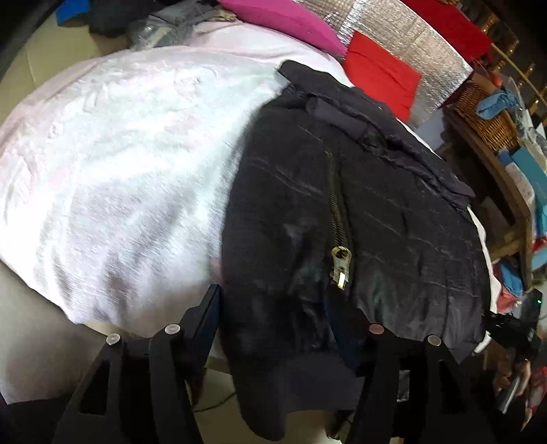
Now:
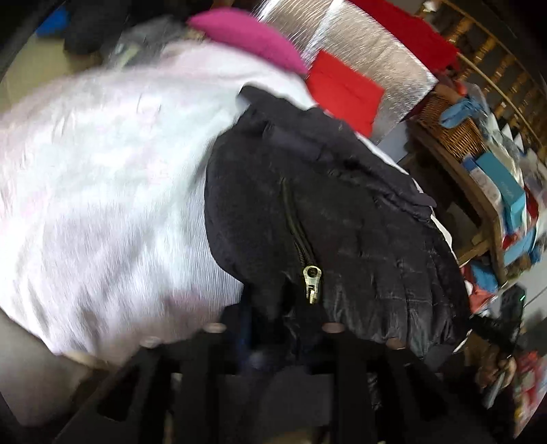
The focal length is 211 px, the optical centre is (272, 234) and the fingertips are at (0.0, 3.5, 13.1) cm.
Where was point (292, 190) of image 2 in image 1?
[338, 159]
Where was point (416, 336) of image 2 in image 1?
[452, 327]
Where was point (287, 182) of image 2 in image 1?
[333, 151]
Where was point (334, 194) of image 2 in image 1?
[378, 171]
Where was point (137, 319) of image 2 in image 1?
[172, 287]
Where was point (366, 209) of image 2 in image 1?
[409, 191]
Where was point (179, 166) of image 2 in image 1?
[223, 131]
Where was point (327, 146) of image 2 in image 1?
[371, 122]
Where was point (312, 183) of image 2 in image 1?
[358, 158]
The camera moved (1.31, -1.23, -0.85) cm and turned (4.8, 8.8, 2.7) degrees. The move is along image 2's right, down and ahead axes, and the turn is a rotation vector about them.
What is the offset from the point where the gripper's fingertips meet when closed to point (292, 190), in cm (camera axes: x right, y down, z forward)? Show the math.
In image 1: (338, 159)
Lens distortion: too large to triangulate
Depth by eye ≈ 21.9 cm
Right of the camera = (x - centre x) × depth / focal length = (292 - 272) × 21.9 / 211 = 2.1 cm
Down from the camera = (y - centre y) × depth / focal length = (190 - 234) × 21.9 / 211 = -4.6 cm
Offset = (right, down, depth) - fingertips = (2.1, -4.6, 21.9) - (0.0, 3.5, 13.1) = (2.1, -8.1, 8.8) cm
Between the fingers? no
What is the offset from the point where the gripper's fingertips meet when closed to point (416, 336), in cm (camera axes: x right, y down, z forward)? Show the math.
In image 1: (452, 327)
Lens distortion: too large to triangulate
Depth by eye ≈ 17.5 cm
Right of the camera ≈ 16.3 cm
Down from the camera ≈ 11.6 cm
Offset = (right, down, depth) - fingertips = (16.3, 11.6, 17.5) - (0.0, 3.5, 13.1) = (16.3, 8.1, 4.4) cm
Between the fingers? no
